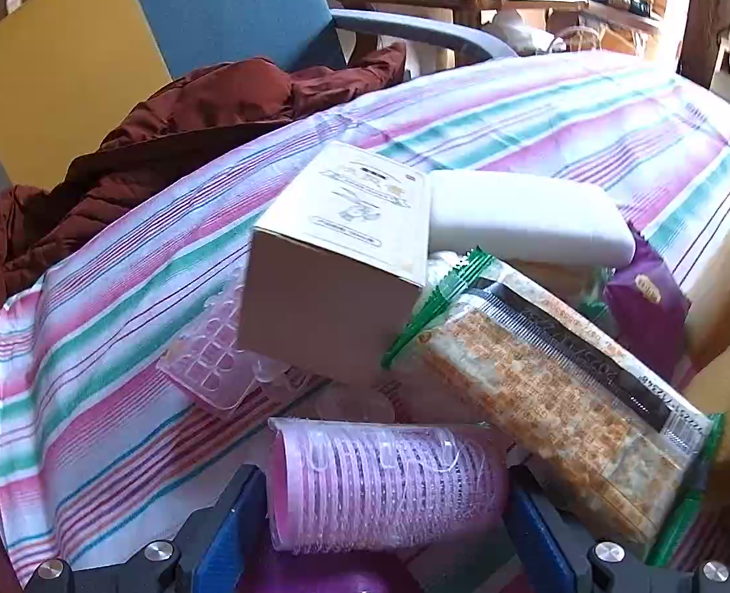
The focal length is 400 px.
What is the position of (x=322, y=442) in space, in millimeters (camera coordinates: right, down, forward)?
(-11, 36, 95)

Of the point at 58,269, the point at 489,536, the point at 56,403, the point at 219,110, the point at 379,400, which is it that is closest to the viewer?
the point at 489,536

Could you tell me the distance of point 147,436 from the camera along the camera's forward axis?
0.520 ft

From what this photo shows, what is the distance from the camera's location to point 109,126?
2.052 feet

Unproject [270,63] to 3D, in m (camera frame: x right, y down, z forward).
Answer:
(-0.113, -0.284, 0.419)

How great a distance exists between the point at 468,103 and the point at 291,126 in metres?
0.16

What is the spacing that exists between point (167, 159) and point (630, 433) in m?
0.43

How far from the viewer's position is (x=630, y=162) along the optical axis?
0.25 metres

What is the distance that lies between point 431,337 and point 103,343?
0.19 meters

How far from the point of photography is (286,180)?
27.2 centimetres

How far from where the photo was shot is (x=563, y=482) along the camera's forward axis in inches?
3.47

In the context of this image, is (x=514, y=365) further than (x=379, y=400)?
No

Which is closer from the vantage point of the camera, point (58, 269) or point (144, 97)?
point (58, 269)

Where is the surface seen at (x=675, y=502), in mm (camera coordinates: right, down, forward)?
(87, 53, 76)

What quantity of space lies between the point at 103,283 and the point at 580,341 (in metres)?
0.28

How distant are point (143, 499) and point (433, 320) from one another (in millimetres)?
141

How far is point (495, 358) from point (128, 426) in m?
0.17

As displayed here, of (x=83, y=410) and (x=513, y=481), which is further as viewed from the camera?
(x=83, y=410)

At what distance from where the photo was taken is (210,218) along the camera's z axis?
0.847ft

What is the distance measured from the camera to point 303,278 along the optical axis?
0.11m

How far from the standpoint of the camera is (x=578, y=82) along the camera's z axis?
14.31 inches

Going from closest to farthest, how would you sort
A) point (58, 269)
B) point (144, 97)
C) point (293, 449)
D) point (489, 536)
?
1. point (293, 449)
2. point (489, 536)
3. point (58, 269)
4. point (144, 97)

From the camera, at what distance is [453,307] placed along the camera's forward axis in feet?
0.40
